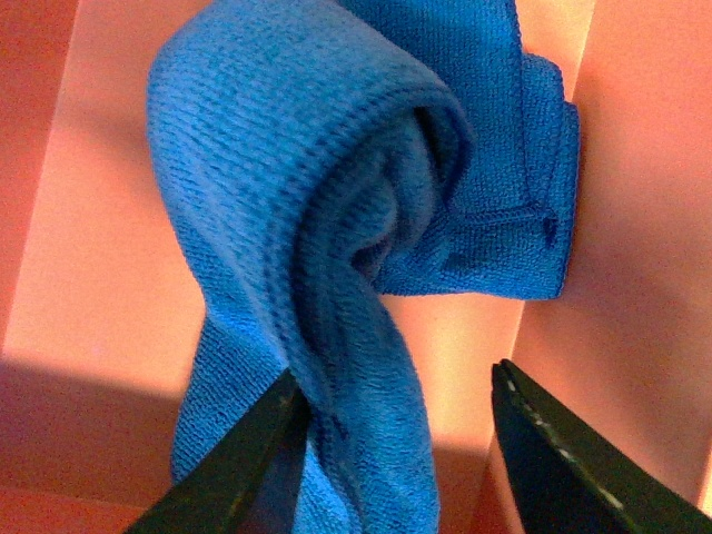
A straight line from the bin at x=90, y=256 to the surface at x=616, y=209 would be 20cm long.
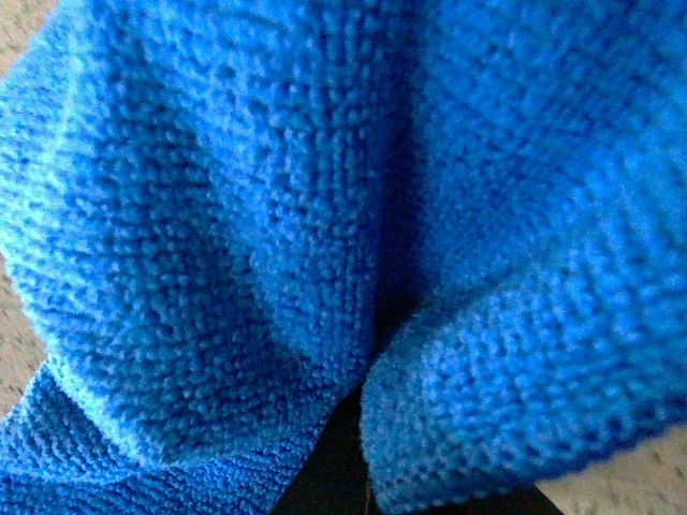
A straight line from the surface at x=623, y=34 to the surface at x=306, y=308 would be 6cm long.
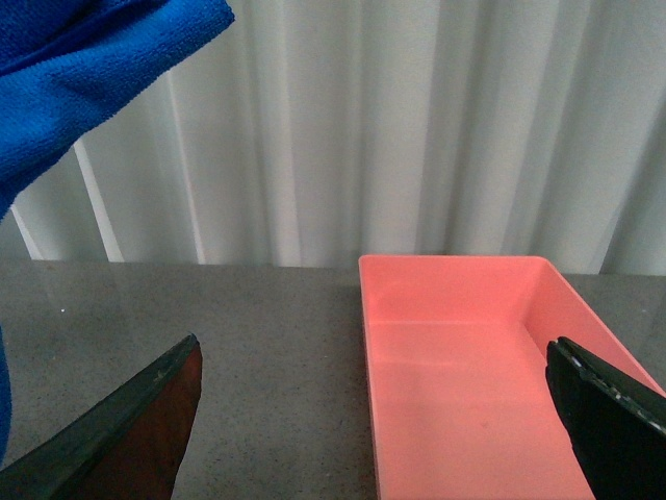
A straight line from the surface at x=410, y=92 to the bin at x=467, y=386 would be 39cm long.
